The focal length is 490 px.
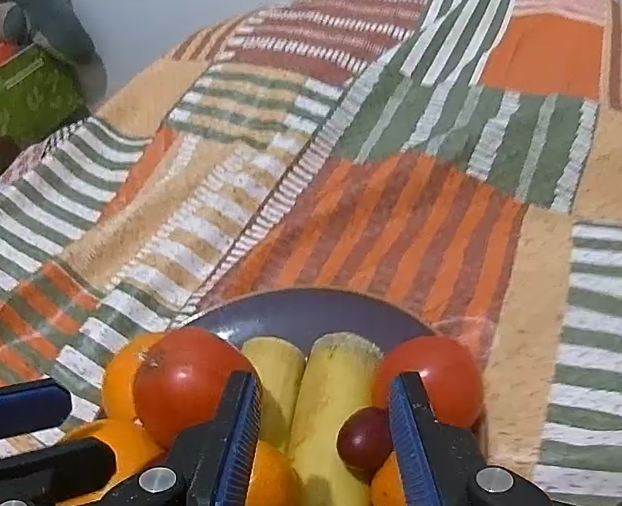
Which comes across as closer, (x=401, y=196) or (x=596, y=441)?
(x=596, y=441)

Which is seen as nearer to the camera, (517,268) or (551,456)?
(551,456)

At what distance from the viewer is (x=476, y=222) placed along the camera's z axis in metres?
0.314

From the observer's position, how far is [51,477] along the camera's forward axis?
0.359ft

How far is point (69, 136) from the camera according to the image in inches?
17.79

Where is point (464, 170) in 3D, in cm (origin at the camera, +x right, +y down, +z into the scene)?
(11.3, -6.1, 34.7)

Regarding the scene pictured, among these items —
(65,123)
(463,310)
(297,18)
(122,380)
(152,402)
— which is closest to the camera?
(152,402)

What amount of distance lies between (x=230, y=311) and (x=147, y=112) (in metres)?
0.309

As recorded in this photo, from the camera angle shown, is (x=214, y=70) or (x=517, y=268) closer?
(x=517, y=268)

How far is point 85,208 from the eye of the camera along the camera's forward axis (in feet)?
1.392

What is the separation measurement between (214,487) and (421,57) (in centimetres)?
46.4

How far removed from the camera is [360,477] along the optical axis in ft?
0.549

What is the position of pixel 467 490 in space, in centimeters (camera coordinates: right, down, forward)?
(2.7, 4.1, 7.5)

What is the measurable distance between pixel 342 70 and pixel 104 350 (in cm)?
35.5

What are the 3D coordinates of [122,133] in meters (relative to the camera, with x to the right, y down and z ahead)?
(-0.199, -0.127, 0.484)

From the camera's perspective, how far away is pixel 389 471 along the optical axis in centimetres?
15.9

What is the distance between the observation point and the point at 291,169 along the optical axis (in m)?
0.375

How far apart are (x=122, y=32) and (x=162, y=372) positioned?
1584mm

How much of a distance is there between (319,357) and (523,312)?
0.113 meters

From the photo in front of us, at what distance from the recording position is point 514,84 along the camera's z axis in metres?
0.408

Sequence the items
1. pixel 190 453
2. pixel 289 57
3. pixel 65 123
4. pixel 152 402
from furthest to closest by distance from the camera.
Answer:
pixel 65 123 → pixel 289 57 → pixel 152 402 → pixel 190 453

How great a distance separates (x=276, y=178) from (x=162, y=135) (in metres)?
0.167

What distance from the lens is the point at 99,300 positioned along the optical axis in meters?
0.340
